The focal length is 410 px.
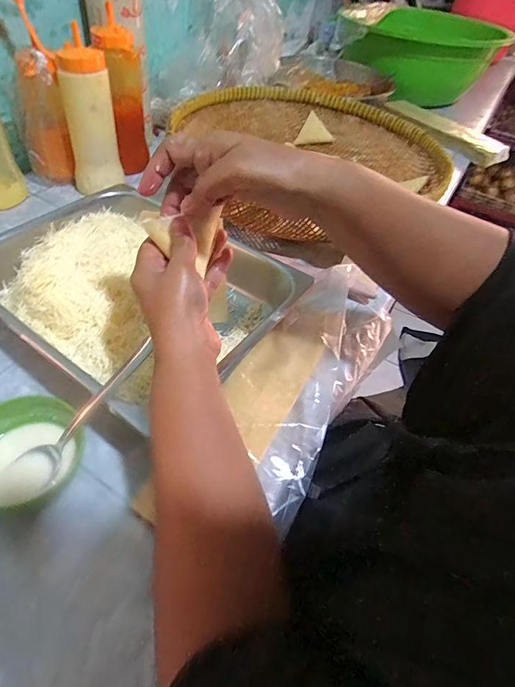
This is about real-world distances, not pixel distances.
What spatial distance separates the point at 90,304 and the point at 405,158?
602mm

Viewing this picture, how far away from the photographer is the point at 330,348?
1.527ft

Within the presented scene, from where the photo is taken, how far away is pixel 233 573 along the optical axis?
0.827ft

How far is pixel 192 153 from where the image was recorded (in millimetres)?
286

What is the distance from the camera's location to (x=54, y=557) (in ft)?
0.974

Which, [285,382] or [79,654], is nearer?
[79,654]

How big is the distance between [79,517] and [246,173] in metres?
0.285

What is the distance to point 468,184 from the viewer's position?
197.9 centimetres

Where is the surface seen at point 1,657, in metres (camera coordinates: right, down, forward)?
(-0.161, 0.197, 0.257)

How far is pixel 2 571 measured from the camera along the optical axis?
28.7cm

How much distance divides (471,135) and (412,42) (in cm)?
25.8

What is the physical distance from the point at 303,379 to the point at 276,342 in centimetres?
4.9

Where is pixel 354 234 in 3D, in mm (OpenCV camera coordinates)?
(74, -85, 321)

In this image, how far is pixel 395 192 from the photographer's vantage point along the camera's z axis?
0.309 metres

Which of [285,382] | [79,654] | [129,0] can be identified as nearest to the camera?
[79,654]

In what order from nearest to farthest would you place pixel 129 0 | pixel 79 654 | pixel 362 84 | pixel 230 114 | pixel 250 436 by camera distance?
pixel 79 654
pixel 250 436
pixel 129 0
pixel 230 114
pixel 362 84

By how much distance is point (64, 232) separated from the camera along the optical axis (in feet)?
1.512

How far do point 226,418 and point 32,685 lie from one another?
19.7 cm

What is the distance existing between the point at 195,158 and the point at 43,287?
0.221 meters

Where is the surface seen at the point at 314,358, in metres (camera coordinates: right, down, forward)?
(0.060, 0.015, 0.449)

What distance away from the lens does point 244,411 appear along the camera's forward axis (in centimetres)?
37.8

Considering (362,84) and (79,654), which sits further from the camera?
(362,84)

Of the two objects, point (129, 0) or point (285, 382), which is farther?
point (129, 0)
